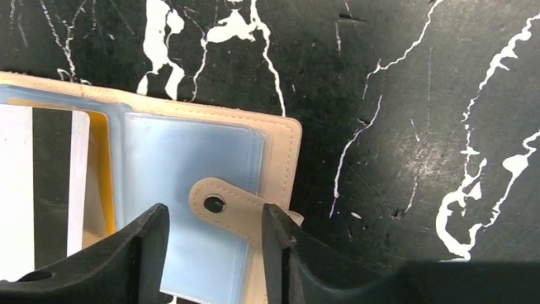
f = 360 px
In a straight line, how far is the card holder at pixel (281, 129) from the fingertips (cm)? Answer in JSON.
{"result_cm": 4.4}

